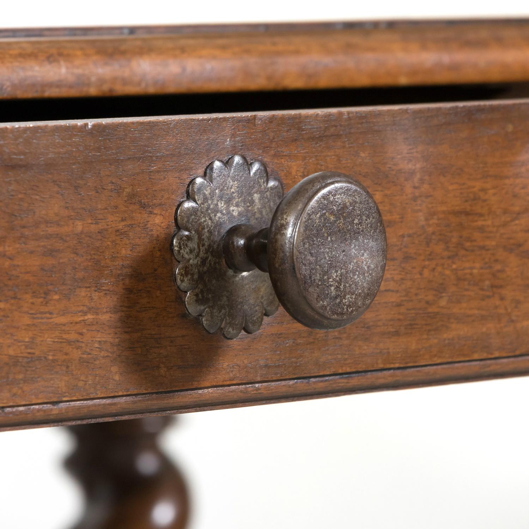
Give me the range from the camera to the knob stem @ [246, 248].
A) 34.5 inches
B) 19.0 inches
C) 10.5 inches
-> C
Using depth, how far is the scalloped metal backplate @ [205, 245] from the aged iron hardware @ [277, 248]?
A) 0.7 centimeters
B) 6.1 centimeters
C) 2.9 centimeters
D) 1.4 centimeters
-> C
